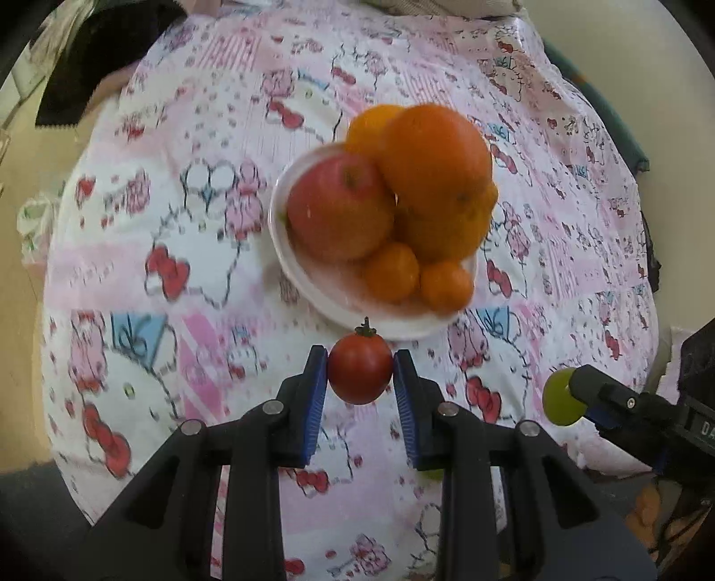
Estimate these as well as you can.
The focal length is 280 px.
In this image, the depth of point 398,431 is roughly 7.8 inches.
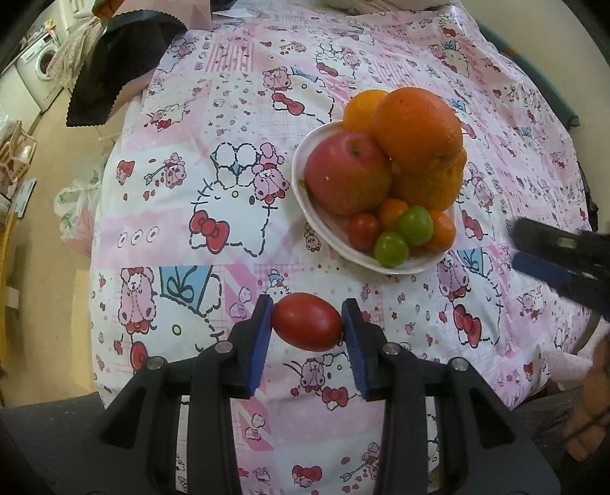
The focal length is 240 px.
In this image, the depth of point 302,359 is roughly 7.1 inches.
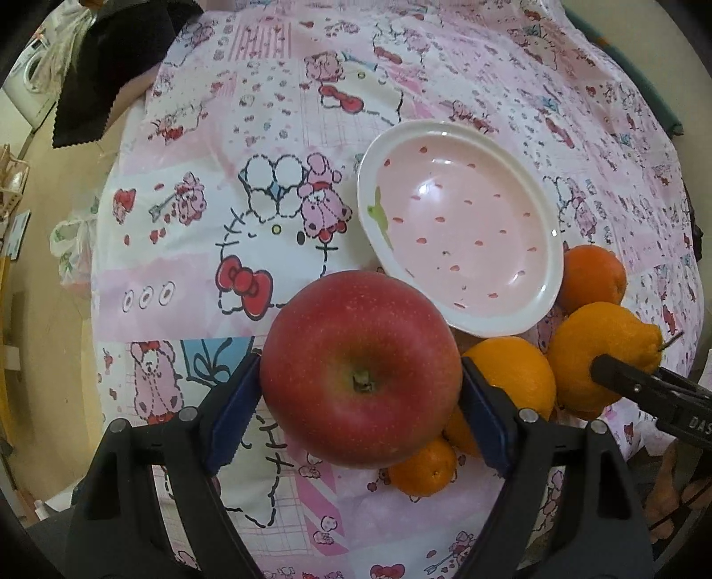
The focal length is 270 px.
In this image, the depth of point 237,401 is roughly 3.1 inches.
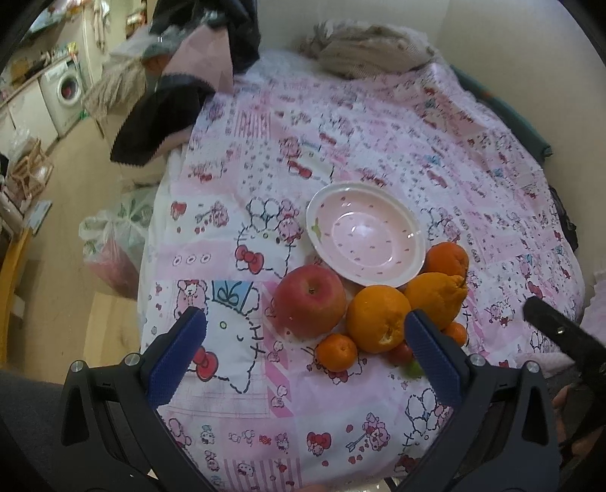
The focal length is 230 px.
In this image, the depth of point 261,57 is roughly 37.3 inches.
